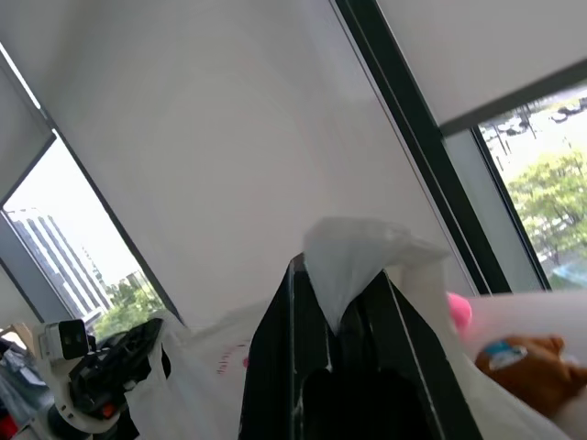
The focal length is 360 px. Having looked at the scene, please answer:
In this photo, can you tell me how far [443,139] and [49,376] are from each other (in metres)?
0.76

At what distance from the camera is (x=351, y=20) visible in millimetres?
734

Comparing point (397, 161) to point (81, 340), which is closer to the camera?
point (81, 340)

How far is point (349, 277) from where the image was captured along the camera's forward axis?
72 millimetres

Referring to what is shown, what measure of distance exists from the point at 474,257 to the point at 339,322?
0.80 meters

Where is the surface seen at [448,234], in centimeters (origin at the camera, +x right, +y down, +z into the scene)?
(35.0, 3.2, 79.2)

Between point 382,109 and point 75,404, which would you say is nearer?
point 75,404

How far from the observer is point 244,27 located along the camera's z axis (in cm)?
81.9

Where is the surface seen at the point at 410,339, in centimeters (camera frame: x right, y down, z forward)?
(2.1, 2.1, 6.4)

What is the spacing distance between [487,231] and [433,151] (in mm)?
218

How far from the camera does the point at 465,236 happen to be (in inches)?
30.41

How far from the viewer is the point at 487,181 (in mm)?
831

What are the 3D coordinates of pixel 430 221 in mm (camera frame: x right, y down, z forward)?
(310, 4, 792)

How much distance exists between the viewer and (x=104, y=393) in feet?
0.92

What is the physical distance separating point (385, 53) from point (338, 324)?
2.560 ft

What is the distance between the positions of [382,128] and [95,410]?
692 millimetres

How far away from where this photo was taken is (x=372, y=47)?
0.74m

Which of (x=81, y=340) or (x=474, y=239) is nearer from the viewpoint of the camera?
(x=81, y=340)

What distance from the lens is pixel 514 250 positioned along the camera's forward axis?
33.15 inches

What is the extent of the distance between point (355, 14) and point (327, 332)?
795mm

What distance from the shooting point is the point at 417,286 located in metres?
0.10
